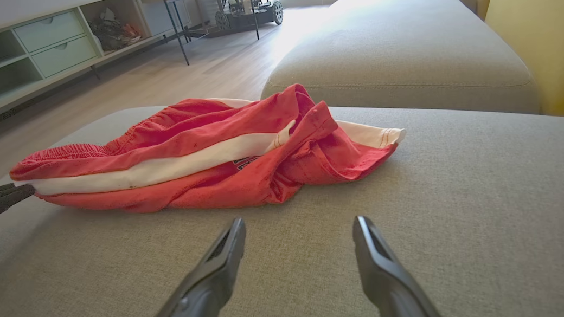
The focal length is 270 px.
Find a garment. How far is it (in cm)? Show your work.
Position in the image: (220, 152)
Edge pixels: (15, 181), (395, 128)
Apparent span = √((395 − 15)² + (181 − 128)²) = 384 px
Physical span ≈ 36.5 cm
Depth = focal length × physical span ÷ apparent span = 270 × 36.5 ÷ 384 = 25.7 cm
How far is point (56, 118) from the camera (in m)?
1.459
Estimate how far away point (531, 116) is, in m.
0.297
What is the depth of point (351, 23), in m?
0.779
